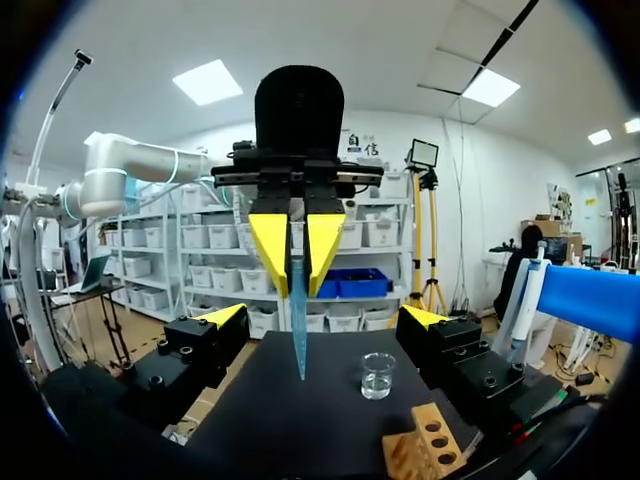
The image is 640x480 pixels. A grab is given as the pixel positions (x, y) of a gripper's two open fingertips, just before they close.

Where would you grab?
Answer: [[355, 372], [399, 373]]

